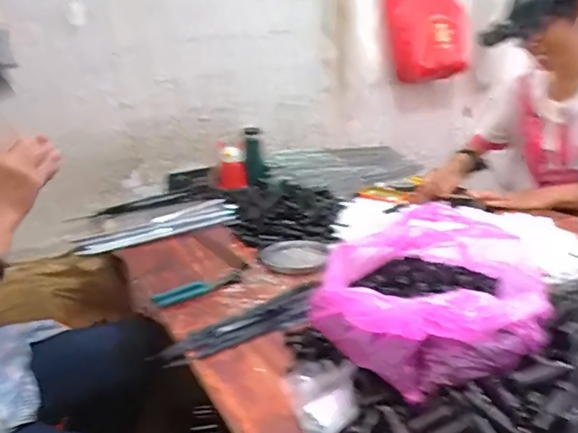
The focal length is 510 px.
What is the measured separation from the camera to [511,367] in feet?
1.777

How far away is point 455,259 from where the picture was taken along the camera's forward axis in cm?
70.6

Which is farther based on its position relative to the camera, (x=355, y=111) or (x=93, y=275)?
(x=355, y=111)

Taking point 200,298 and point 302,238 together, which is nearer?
point 200,298

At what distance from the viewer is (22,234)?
1.336 meters

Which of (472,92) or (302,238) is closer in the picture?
(302,238)

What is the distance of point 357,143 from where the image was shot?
70.22 inches

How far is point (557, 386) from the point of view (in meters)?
0.522

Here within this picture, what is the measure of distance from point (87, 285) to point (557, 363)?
3.831ft

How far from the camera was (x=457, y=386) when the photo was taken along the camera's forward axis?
0.550 meters

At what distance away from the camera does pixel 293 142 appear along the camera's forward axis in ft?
5.387

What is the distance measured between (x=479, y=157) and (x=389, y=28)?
566 mm

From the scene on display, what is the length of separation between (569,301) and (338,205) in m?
0.714

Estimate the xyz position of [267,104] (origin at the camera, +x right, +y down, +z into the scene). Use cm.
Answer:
(-7.0, -36.5, 167.7)

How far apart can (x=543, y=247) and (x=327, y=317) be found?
596mm

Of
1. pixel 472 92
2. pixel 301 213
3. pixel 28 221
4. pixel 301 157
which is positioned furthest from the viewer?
pixel 472 92

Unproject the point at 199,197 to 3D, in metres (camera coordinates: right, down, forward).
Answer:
(-0.274, -0.057, 1.572)

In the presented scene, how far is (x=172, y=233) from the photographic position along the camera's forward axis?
1294mm

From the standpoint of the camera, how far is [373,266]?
2.220 ft

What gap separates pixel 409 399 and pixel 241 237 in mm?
650

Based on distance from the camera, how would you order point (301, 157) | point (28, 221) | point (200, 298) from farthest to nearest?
1. point (301, 157)
2. point (28, 221)
3. point (200, 298)

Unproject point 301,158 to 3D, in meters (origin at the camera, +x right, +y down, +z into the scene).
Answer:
(0.040, -0.180, 1.599)

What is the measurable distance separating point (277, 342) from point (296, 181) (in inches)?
28.55
